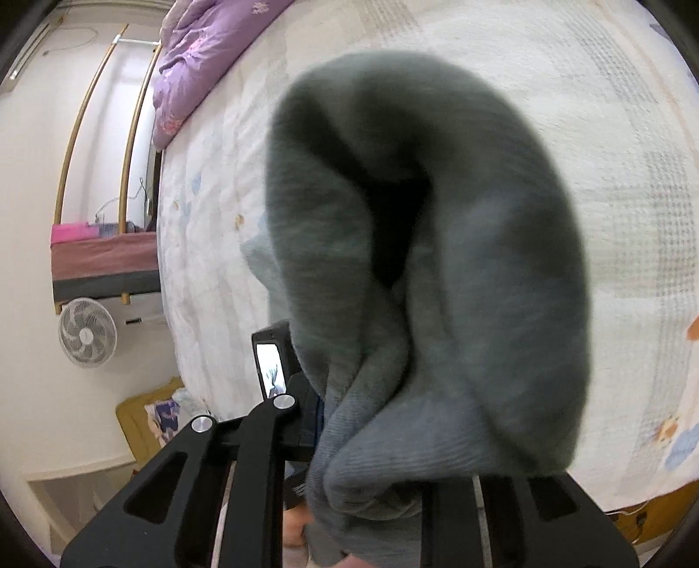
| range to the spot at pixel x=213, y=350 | 55.0 cm. |
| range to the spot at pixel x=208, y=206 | 51.2 cm. |
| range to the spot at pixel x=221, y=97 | 46.9 cm. |
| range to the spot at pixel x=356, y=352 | 8.0 cm. |
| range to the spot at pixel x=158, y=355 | 125.9 cm. |
